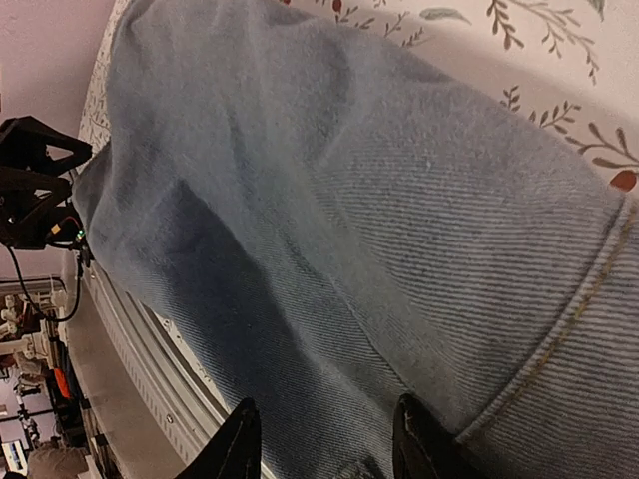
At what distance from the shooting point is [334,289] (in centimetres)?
13.2

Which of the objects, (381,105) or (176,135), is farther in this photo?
(176,135)

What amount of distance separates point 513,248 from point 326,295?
0.076 m

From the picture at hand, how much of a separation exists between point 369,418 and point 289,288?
65 mm

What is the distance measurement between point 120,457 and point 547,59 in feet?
2.657

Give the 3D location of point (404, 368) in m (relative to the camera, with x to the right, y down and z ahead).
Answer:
(0.028, 0.043, 0.105)

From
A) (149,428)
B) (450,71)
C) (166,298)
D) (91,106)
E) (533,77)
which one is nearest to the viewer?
(533,77)

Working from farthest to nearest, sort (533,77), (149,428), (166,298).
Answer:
(149,428)
(166,298)
(533,77)

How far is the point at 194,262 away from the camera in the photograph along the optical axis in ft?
0.560

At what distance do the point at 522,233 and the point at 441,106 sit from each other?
0.149 ft

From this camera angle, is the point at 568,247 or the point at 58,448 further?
the point at 58,448

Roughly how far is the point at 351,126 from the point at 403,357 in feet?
0.260

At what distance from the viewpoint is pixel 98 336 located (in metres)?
0.456

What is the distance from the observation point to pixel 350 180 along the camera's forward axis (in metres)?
0.109

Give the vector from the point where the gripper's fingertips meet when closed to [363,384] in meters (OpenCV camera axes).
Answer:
(0.014, 0.002, 0.025)

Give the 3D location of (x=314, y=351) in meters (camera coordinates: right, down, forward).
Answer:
(-0.003, 0.047, 0.136)

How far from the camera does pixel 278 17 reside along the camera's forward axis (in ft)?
0.486

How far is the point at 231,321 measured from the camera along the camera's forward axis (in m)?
0.157

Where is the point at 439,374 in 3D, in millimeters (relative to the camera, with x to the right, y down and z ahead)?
(35, 41, 92)

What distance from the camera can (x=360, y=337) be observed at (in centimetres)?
12.2

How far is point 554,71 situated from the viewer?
94 millimetres

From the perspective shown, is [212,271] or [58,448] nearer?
[212,271]

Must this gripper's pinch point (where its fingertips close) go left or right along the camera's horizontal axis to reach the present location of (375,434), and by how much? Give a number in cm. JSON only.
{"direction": "right", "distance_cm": 1.9}

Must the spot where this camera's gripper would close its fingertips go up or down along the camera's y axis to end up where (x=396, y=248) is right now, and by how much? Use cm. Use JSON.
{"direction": "up", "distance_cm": 4.9}

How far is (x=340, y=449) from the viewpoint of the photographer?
0.396ft

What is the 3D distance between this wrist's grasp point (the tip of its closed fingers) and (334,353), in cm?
3.6

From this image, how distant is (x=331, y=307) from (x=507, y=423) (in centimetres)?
7.8
